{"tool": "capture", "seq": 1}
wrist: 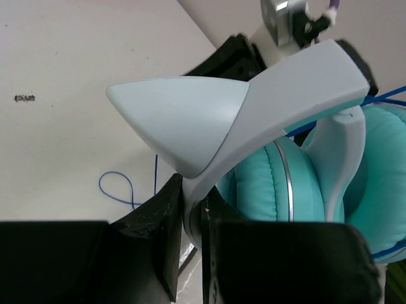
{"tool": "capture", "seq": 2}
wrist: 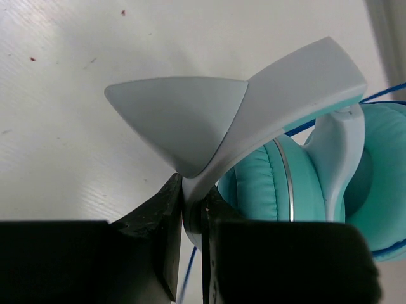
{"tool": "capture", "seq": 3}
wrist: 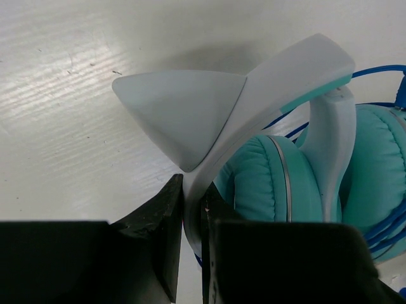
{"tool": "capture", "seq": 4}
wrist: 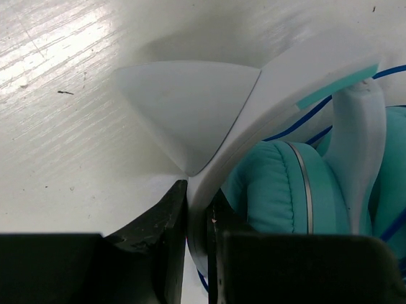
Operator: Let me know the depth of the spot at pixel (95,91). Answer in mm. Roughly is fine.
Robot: 131
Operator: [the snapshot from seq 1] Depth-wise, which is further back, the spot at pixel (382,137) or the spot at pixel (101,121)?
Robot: spot at pixel (101,121)
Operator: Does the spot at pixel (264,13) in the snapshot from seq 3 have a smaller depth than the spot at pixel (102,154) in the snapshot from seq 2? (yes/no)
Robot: yes
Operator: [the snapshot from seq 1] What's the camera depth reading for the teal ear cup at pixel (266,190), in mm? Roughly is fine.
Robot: 100
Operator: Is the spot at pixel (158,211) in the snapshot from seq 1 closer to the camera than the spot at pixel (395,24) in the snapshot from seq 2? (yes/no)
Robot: yes
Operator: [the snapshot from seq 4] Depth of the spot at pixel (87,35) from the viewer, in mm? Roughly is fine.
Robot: 120
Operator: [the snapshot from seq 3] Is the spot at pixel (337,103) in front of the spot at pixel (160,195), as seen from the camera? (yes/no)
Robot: yes
